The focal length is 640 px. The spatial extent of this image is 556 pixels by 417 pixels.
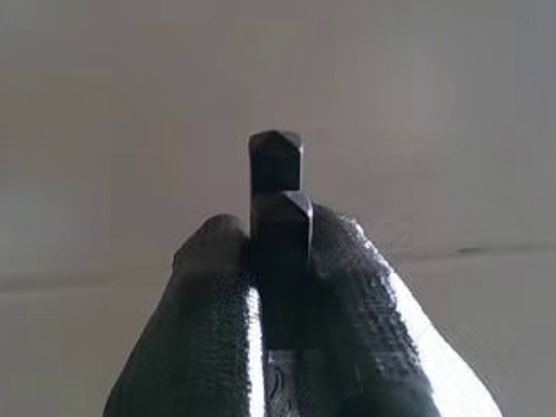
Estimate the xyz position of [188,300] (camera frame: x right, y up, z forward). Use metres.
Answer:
(-0.010, -0.010, 0.071)

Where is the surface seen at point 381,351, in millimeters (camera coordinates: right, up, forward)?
(10, -14, 65)

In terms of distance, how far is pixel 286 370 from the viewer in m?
0.083

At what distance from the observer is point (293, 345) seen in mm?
82

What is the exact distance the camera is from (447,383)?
64 mm

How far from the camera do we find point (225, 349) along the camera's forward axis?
0.065 meters

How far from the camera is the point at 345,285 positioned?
0.074 metres

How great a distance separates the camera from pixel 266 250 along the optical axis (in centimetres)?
8.1

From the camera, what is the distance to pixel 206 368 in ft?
0.206

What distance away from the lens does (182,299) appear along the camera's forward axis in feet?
0.237

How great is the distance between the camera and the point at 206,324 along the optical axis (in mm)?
68
